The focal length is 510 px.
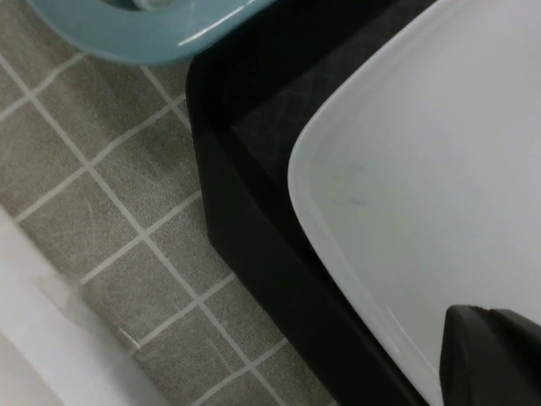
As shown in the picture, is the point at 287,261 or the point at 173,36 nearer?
the point at 173,36

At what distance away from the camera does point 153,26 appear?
5.53 inches

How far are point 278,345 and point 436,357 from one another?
0.244ft

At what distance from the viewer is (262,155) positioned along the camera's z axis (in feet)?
0.757

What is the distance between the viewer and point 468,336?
9.8 centimetres

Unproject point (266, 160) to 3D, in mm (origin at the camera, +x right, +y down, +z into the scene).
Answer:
(-2, -19, 231)

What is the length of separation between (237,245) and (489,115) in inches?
5.14

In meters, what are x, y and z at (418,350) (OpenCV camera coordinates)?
(0.069, 0.069, 0.234)

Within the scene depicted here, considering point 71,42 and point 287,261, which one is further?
point 287,261

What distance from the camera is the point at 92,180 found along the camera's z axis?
225 millimetres

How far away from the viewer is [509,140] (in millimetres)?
234

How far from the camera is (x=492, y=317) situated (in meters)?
0.106

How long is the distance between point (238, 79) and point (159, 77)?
3.4cm

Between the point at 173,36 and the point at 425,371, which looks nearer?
the point at 173,36

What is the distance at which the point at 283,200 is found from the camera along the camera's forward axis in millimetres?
226

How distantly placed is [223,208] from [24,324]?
10.1cm

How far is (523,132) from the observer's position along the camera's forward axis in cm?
23.4

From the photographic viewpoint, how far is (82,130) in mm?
223

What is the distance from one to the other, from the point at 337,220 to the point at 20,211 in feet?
0.448

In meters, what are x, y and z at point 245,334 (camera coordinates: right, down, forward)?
(-0.011, 0.060, 0.233)

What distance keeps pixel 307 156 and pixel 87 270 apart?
0.355ft
